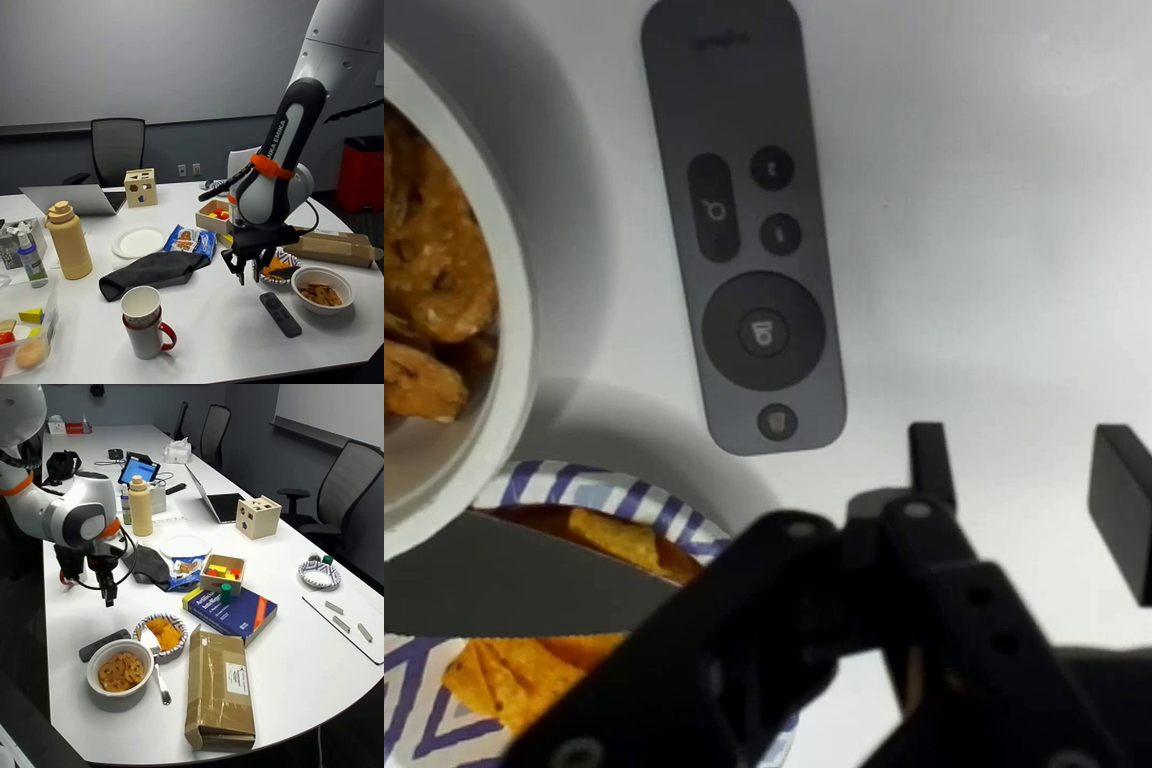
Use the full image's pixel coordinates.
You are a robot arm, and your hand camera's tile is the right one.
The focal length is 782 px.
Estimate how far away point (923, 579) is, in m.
0.099
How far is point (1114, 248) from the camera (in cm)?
25.1
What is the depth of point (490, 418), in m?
0.202
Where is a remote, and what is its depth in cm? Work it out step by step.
Location: (744, 234)
Edges: (674, 232), (824, 214)
Span in pixels = sqrt((824 - 674)^2 + (232 - 214)^2) = 151 px
Physical span ≈ 4.7 cm
Distance = focal length * physical span / span in pixels = 782 * 4.7 / 151 = 24.3 cm
